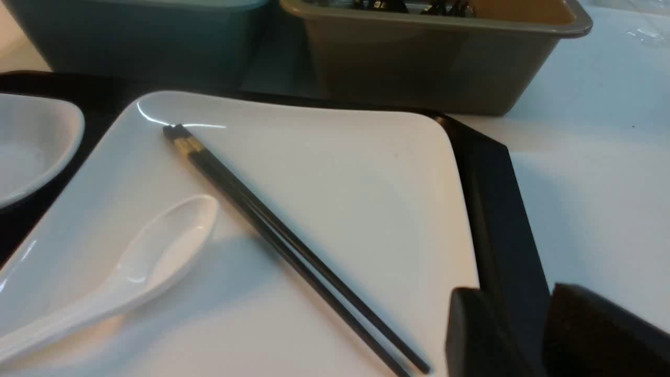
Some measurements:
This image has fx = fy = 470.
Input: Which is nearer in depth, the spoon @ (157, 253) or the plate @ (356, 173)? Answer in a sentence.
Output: That's the spoon.
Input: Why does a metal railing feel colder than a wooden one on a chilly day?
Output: Metal conducts heat away from your hand much faster than wood does, so it feels colder even at the same temperature.
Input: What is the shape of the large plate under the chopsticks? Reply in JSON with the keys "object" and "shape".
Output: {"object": "plate", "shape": "rectangular with rounded corners"}
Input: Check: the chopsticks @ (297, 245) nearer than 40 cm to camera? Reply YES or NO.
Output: YES
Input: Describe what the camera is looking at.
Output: The camera is looking down at a table with a pair of chopsticks and a spoon lying on a plate. Part of another dish shows at the left, and two bins stand at the back. The dark tips of a gripper poke in at the bottom right.
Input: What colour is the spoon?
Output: The spoon is white.
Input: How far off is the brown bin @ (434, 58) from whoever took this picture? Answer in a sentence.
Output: The depth is 37.3 cm.
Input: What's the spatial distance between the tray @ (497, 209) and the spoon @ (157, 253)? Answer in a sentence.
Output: I'd say 21.8 cm.
